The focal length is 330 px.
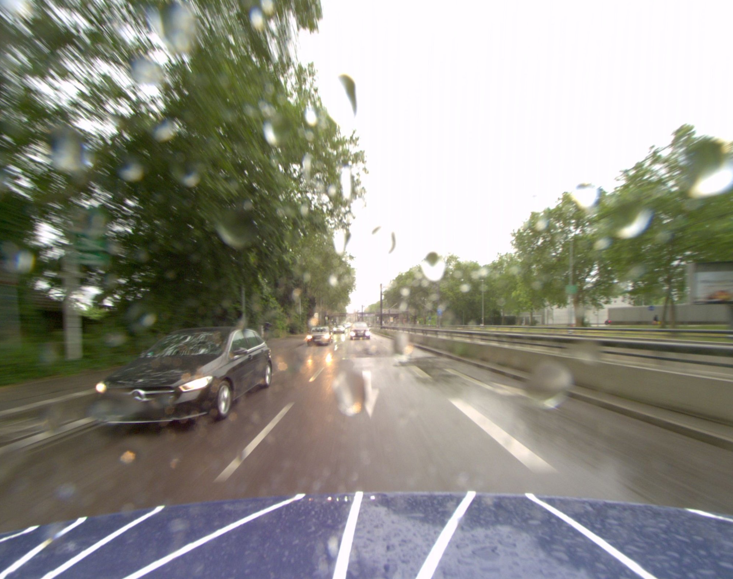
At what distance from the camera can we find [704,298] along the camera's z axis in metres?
49.4

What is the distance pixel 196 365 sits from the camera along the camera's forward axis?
18.1 ft

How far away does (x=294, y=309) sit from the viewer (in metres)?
50.1

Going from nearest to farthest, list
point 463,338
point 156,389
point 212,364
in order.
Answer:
point 156,389 → point 212,364 → point 463,338

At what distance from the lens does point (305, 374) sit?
1060 centimetres

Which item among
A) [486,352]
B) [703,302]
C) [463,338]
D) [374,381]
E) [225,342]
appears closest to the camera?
[225,342]

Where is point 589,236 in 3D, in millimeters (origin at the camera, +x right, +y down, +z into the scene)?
(29079, -6663, 45192)

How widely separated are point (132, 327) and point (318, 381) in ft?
30.4

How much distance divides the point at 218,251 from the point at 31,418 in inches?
451

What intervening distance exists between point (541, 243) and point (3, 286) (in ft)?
172

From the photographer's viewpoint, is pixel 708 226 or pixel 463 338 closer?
pixel 463 338

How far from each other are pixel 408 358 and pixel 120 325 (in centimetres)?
1189

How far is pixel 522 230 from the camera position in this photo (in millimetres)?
54069

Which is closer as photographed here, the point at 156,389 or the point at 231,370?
the point at 156,389

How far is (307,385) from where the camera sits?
8541 mm

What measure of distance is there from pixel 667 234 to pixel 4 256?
3586 centimetres

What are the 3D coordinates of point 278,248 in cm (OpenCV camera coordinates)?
(-497, -216, 1872)

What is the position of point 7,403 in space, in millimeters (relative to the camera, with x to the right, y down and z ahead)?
(-7346, 2339, 6401)

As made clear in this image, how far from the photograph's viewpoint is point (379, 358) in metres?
8.52

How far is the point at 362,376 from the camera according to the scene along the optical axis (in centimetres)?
971

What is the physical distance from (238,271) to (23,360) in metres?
11.8

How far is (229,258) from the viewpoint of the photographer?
57.1ft

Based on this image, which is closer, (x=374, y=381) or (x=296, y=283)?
(x=374, y=381)
